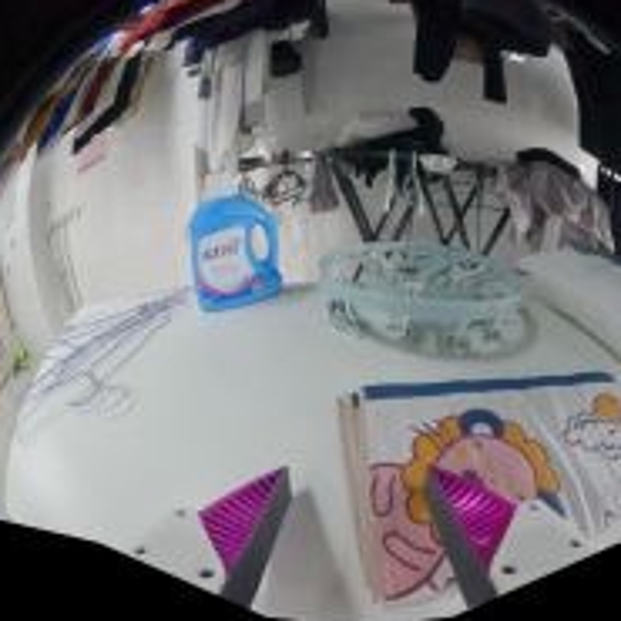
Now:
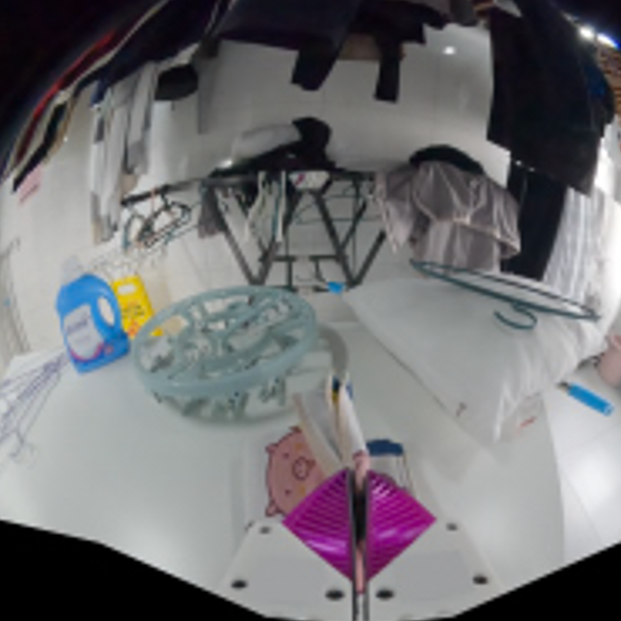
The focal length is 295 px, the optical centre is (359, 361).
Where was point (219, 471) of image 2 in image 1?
[479, 397]
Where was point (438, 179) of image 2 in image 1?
[549, 178]
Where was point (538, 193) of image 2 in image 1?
out of view
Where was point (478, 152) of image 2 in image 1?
[563, 158]
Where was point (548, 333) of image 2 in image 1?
out of view
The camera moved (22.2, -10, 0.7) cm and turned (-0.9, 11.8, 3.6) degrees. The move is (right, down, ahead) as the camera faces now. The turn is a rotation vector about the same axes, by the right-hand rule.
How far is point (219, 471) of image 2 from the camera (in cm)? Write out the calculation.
Same point in image 1: (479, 397)
Lens distortion: too large to triangulate
Depth ≈ 29.0 cm
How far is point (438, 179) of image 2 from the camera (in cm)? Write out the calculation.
Same point in image 1: (549, 178)
Lens distortion: too large to triangulate
Depth ≈ 84.1 cm
